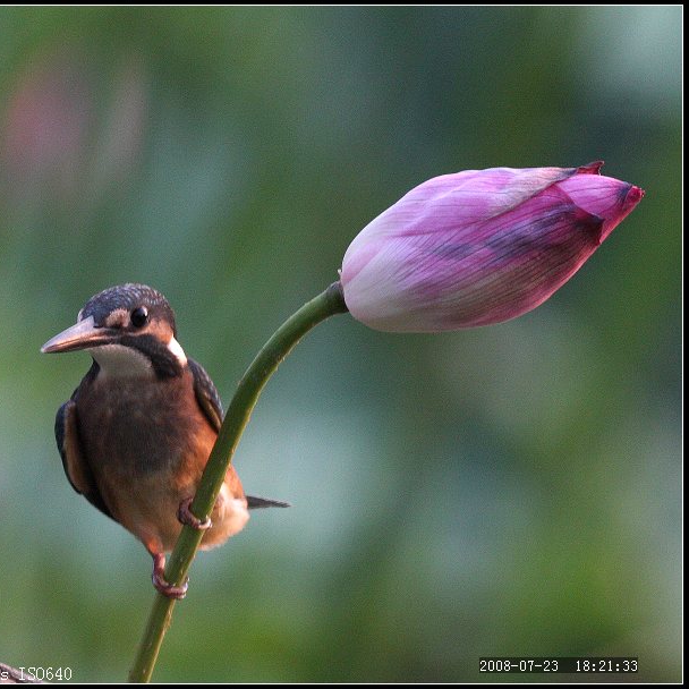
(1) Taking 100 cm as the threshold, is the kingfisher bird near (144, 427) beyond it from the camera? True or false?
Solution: False
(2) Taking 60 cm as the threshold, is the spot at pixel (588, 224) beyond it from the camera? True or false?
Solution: False
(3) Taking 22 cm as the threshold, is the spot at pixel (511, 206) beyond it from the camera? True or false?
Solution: True
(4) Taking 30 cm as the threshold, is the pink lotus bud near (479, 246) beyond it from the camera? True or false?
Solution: True
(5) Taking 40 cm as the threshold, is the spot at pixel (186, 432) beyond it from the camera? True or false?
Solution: True
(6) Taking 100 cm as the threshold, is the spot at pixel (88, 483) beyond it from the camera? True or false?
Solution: False
